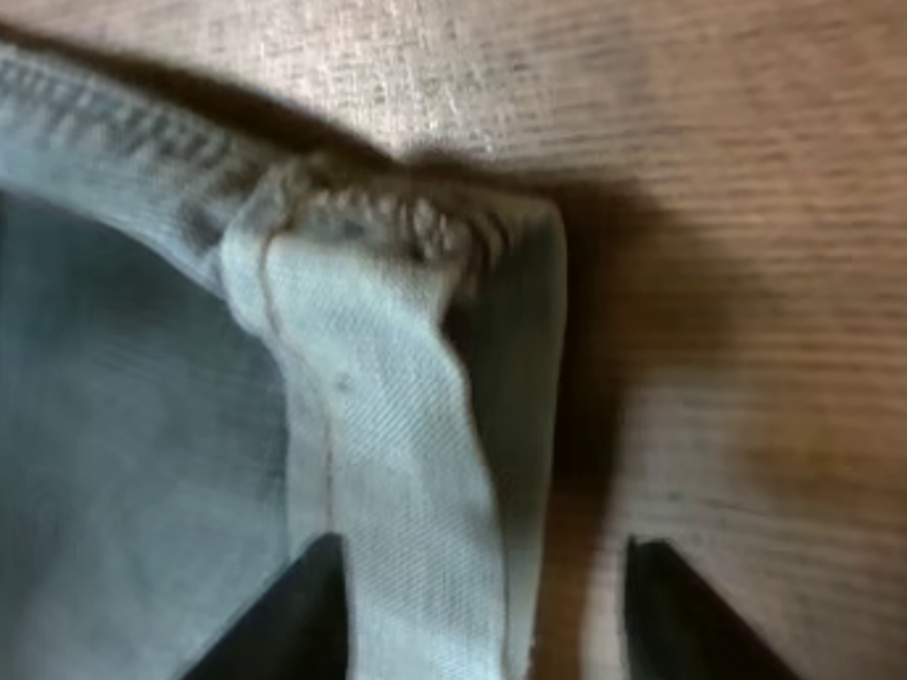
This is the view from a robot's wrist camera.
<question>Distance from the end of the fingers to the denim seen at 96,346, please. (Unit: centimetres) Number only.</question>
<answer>9.4</answer>
